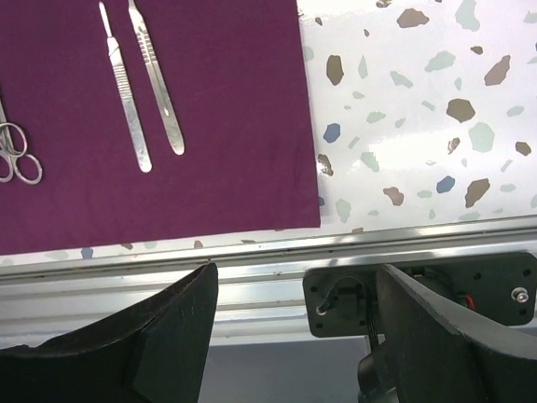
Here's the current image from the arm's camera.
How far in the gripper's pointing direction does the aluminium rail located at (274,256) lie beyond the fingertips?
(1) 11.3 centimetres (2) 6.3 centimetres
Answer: 1
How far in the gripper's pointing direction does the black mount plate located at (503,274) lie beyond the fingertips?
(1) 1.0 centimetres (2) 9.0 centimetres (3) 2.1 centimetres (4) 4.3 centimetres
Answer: 2
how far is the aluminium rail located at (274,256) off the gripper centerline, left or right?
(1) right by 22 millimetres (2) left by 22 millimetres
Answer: 2
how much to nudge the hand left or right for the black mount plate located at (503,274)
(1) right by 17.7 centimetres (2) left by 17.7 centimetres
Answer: 1
